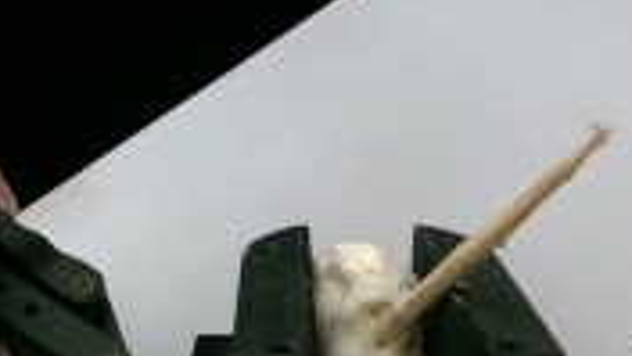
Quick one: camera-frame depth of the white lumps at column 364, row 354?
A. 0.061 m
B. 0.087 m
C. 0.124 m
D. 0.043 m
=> B.
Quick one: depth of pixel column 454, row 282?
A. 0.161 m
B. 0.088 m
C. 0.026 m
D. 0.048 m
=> B.
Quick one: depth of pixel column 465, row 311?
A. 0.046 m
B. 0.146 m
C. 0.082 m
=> C.
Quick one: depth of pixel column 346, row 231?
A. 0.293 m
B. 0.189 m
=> A.
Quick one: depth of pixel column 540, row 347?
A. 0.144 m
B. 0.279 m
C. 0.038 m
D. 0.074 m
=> D.
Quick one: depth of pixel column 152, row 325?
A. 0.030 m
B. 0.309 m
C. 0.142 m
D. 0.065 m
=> B.
